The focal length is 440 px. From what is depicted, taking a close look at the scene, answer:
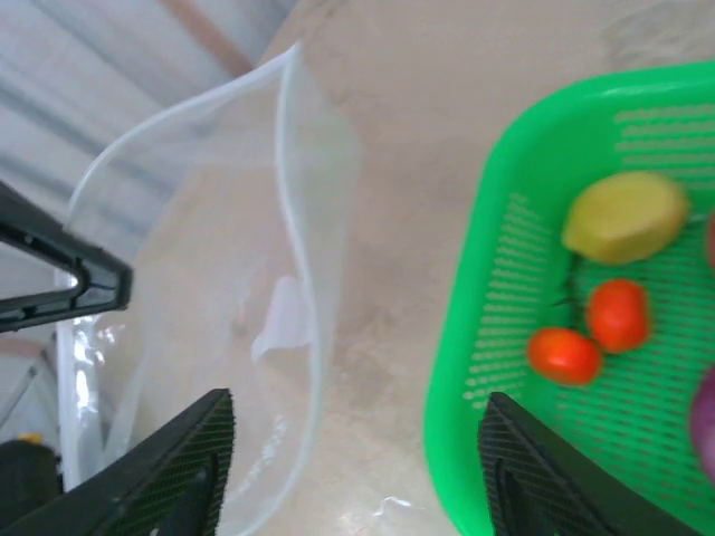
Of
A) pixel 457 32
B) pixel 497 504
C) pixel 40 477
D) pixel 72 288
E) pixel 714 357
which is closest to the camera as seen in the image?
pixel 497 504

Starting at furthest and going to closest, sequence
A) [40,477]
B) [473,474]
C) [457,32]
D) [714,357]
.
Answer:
[457,32]
[40,477]
[714,357]
[473,474]

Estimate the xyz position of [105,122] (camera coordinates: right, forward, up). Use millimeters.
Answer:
(-339, 593, 194)

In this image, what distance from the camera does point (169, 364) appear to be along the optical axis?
48.6 cm

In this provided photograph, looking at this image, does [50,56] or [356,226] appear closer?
[356,226]

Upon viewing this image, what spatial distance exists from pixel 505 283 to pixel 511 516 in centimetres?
19.8

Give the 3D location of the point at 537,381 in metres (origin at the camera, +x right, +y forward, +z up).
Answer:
(0.122, 0.293, -0.078)

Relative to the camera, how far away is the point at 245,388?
42.3cm

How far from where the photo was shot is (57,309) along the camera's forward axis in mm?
148

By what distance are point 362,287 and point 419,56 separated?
26.5 cm

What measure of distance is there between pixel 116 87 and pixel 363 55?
13.24 inches

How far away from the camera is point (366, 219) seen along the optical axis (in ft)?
1.400

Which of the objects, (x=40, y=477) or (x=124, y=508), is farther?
(x=40, y=477)

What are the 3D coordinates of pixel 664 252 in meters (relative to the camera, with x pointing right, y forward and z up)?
(0.203, 0.286, 0.008)

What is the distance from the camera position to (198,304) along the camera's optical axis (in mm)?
502

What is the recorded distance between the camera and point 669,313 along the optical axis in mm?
272

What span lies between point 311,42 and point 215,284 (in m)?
0.347

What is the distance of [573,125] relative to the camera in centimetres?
26.5

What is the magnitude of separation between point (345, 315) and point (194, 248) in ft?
0.811

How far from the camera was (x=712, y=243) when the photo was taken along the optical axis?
24.8cm

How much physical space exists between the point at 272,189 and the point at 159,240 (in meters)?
0.201

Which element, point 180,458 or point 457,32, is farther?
point 457,32

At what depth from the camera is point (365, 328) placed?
0.382 meters
